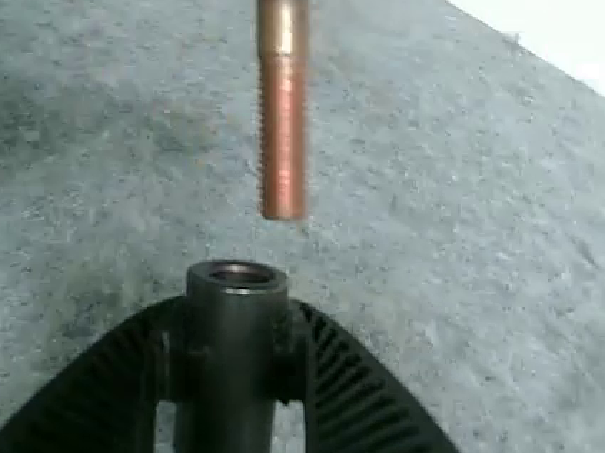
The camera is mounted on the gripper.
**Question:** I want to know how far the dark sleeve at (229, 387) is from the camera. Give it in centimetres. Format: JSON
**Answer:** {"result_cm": 11.6}

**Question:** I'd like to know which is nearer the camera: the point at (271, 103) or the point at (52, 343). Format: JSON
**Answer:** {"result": "point at (271, 103)"}

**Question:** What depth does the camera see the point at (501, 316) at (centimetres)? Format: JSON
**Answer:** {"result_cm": 27.5}

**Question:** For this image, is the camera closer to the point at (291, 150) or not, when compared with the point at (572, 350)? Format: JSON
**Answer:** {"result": true}

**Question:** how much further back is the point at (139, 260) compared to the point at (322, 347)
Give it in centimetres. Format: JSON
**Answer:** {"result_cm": 12.9}

